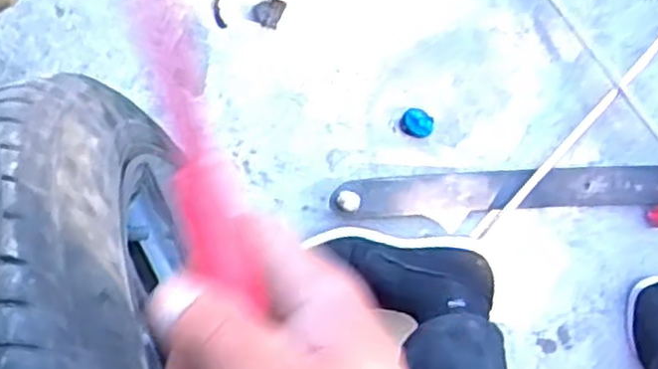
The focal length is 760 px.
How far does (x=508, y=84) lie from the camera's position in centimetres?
101.5

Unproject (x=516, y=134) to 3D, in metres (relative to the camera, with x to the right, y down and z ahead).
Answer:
(0.251, -0.067, 1.011)

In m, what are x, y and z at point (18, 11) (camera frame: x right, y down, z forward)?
(-0.385, -0.215, 0.940)

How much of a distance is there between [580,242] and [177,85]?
576 millimetres

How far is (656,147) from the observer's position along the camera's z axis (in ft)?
3.46

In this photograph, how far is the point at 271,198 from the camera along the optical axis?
97.9cm

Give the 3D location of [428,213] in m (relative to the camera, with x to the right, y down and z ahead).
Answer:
(0.131, 0.038, 0.991)

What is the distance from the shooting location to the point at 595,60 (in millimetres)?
1029

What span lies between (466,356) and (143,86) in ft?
1.70

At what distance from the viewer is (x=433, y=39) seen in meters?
0.98

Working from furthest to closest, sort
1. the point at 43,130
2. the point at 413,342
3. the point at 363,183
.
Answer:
the point at 363,183, the point at 413,342, the point at 43,130

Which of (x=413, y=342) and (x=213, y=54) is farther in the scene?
(x=213, y=54)

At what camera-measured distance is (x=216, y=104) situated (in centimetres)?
96.3

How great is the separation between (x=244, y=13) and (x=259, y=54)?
57mm

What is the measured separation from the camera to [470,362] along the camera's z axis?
0.75 m

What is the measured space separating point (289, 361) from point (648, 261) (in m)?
0.94

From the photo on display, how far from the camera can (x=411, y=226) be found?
1.00m

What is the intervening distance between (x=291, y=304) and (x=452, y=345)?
56.8cm

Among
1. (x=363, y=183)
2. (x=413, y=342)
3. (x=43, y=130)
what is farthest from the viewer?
(x=363, y=183)

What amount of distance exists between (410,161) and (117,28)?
1.358ft

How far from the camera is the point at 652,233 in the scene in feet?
3.43

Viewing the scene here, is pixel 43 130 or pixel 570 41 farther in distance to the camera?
pixel 570 41
